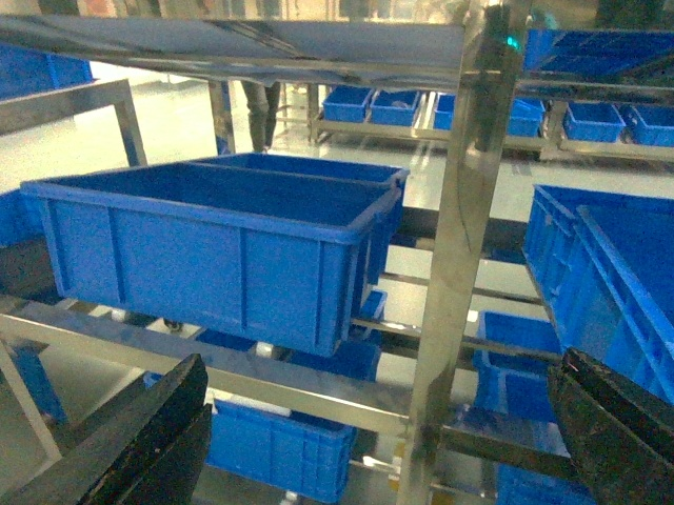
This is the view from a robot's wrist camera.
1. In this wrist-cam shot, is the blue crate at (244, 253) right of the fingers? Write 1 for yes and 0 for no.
0
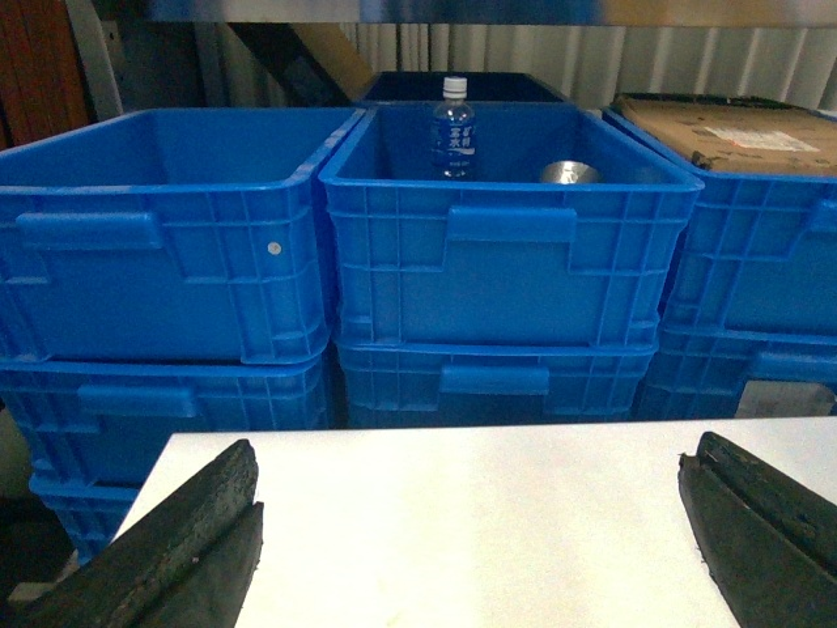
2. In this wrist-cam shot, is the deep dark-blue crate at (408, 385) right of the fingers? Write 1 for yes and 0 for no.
0
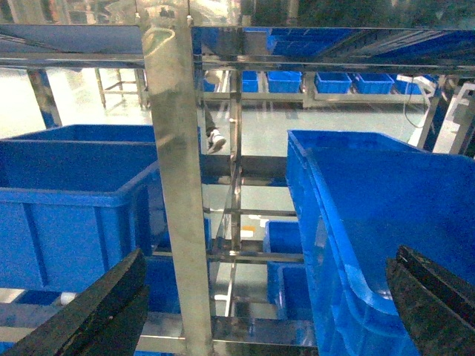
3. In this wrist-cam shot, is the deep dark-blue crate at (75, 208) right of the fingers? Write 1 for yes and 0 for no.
0
